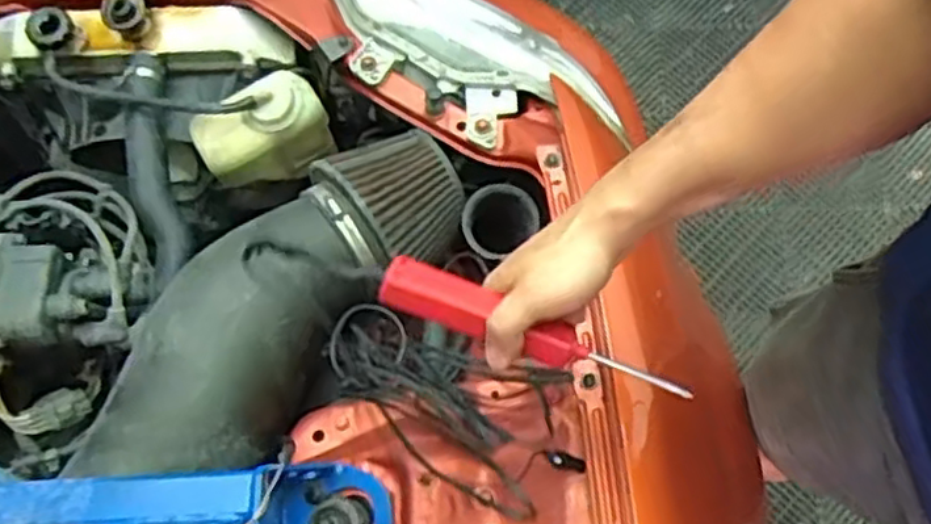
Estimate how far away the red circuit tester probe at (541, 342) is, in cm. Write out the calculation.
Edge pixels: (382, 276), (690, 390)
True size: about 21.7 cm
Size in the image = sqrt((690 - 382)^2 + (390 - 276)^2) = 328 px
Focal length: about 840 px
Distance from the camera = focal length * true size / size in the image = 840 * 21.7 / 328 = 55.6 cm
